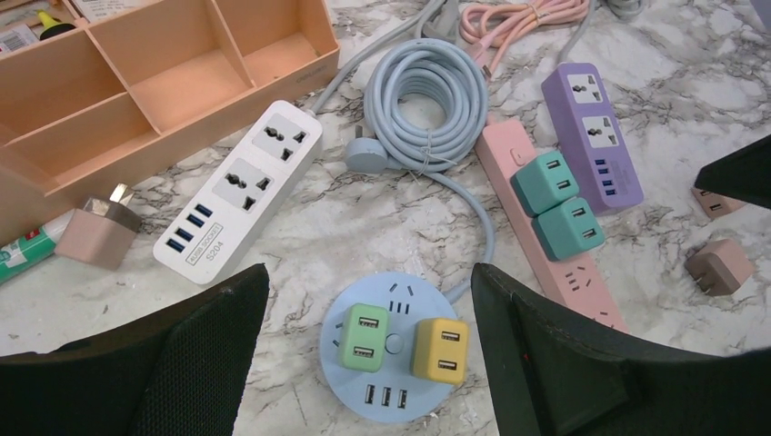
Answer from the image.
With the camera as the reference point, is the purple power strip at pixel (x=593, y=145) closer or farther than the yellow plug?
Farther.
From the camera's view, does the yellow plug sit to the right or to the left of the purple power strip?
Left.
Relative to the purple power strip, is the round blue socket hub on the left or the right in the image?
Left.
